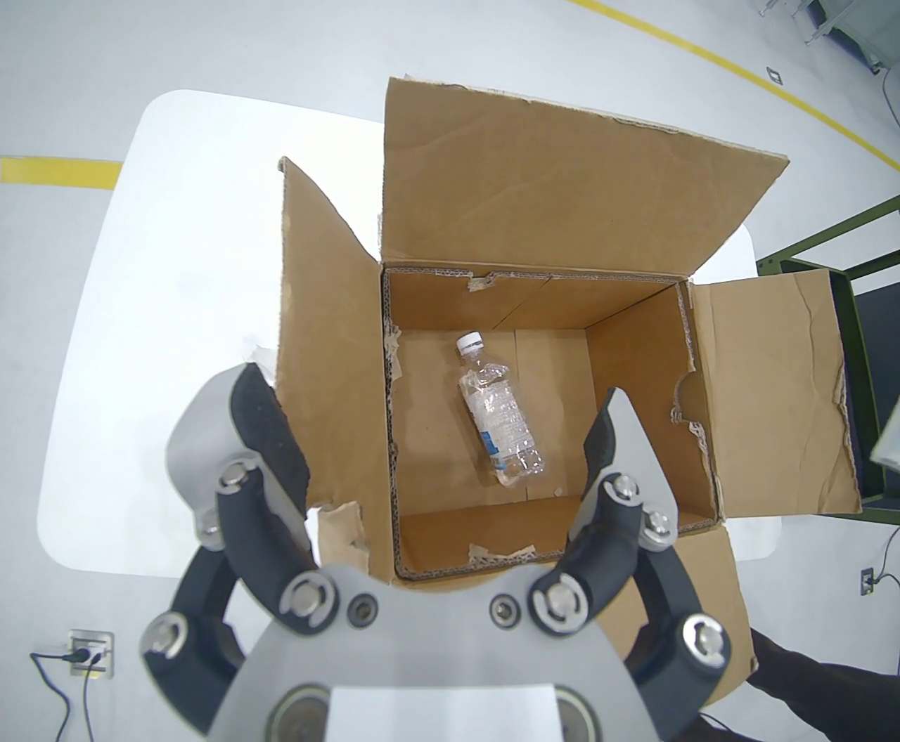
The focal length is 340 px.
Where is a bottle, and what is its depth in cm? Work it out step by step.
Location: (500, 422)
Edge pixels: (467, 333), (522, 478)
Span in pixels = √((522 − 467)² + (478 − 333)²) = 155 px
Actual span ≈ 18.0 cm
Depth = focal length × actual span / span in pixels = 340 × 18.0 / 155 = 39.5 cm
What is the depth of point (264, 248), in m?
0.40
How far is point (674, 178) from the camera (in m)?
0.24
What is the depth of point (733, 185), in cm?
25.1
